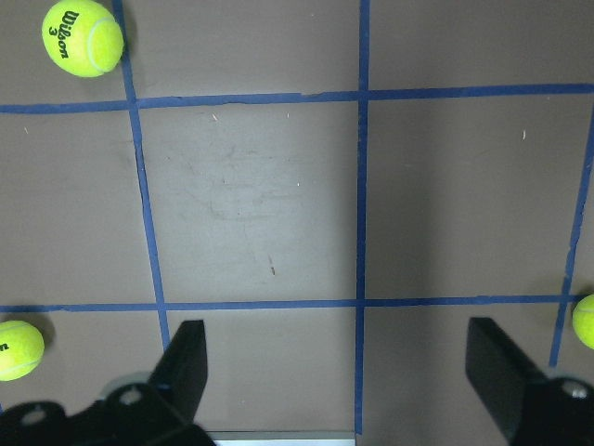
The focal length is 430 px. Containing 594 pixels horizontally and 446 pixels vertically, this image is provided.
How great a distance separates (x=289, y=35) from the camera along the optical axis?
42.9 cm

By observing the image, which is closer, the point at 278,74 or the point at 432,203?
the point at 278,74

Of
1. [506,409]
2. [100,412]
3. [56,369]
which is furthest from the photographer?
[56,369]

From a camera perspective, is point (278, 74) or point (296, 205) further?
point (296, 205)

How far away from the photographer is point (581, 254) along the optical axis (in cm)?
49.6

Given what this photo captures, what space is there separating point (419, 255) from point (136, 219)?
32.6 centimetres

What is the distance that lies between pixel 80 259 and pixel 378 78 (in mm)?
394

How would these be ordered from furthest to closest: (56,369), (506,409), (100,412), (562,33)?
(56,369), (562,33), (506,409), (100,412)

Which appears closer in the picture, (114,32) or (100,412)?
(100,412)

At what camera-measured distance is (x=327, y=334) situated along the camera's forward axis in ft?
1.76

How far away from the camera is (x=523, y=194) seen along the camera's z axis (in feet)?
1.56

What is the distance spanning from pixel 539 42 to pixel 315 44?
0.22 metres

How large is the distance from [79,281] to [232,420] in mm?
267

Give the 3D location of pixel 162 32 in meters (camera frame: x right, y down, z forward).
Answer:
(-0.141, -0.188, 0.431)

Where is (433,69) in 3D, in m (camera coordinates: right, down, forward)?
(0.130, -0.153, 0.437)

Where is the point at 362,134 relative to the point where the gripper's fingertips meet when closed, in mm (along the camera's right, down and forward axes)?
(49, -131, 299)

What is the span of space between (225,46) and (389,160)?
0.20 meters

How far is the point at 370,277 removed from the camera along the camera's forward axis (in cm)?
51.0

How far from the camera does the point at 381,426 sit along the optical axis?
0.58m

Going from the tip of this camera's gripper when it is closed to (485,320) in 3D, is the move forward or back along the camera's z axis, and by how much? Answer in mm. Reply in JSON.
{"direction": "back", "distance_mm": 22}

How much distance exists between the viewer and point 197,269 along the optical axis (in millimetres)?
511

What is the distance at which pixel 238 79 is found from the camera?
44.3 cm

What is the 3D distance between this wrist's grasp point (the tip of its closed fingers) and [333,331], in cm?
38.8

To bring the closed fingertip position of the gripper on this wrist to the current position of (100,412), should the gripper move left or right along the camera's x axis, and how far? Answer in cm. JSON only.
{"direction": "left", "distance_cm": 5.6}

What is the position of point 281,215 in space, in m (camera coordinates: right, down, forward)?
(-0.026, -0.007, 0.488)

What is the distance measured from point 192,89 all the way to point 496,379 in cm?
40.9

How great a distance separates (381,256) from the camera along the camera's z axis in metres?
0.50
